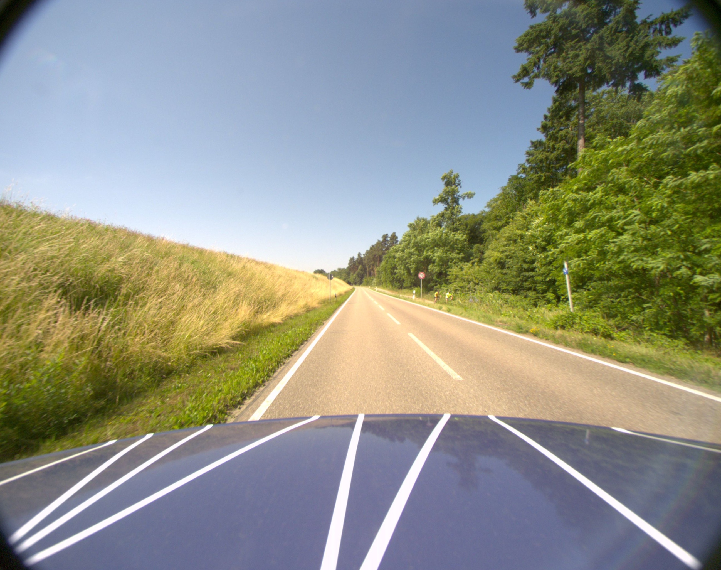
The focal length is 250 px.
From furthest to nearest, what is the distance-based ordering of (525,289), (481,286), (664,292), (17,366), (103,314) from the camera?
(481,286) > (525,289) > (664,292) > (103,314) > (17,366)

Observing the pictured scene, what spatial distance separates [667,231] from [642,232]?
1456 mm

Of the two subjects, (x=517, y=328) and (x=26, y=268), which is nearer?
(x=26, y=268)

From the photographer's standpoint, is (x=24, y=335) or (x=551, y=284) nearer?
(x=24, y=335)

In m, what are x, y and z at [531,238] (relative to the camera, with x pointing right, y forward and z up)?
(14.42, 21.50, 4.19)

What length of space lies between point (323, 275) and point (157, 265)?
51.4 meters

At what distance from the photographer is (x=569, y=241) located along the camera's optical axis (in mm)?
8492

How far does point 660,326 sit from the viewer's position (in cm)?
729

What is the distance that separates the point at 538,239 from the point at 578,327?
608 inches

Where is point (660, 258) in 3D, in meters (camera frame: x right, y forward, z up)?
(7.90, 6.71, 0.78)

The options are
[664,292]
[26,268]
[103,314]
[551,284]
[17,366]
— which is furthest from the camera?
[551,284]

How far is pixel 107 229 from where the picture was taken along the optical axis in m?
10.9

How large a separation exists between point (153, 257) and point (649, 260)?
17.0 metres

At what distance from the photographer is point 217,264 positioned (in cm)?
1396

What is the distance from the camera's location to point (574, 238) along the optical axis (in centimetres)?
848

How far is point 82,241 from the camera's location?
7.86 metres

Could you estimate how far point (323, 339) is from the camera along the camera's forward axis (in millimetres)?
8154

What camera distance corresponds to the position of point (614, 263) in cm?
717

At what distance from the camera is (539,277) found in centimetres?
2112

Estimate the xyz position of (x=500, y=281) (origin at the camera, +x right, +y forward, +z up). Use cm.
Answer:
(1425, 2595, 66)

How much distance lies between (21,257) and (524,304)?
25.6 metres

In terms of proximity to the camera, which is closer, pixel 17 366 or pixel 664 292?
pixel 17 366

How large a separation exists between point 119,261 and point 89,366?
461cm
